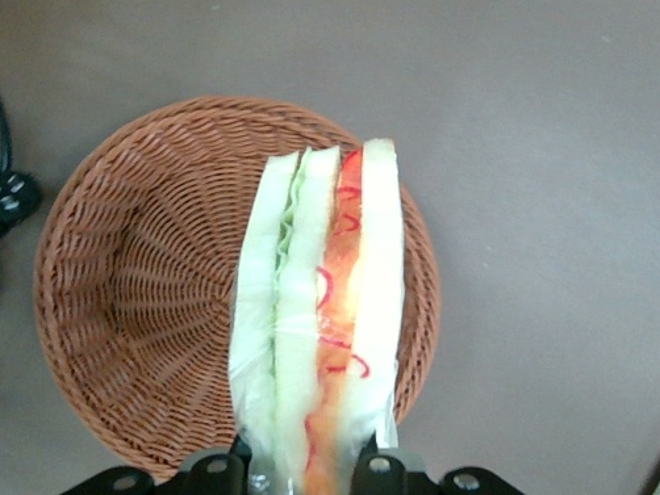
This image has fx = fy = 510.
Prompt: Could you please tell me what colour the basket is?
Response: The basket is orange-brown.

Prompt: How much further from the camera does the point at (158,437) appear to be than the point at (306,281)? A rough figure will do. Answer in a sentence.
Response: With the point at (306,281) set to zero depth, the point at (158,437) sits at 25 cm.

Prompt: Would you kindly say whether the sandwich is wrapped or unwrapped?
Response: Wrapped in clear plastic

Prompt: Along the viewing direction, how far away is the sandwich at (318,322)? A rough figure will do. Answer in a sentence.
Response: The sandwich at (318,322) lies at roughly 14 cm from the camera.

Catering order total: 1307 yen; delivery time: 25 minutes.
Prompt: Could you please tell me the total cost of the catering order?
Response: The catering order total is 1307 yen.

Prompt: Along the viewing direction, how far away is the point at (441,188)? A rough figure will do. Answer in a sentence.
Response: The z-distance from the camera to the point at (441,188) is 40 cm.

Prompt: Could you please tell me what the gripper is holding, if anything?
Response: A wrapped sandwich

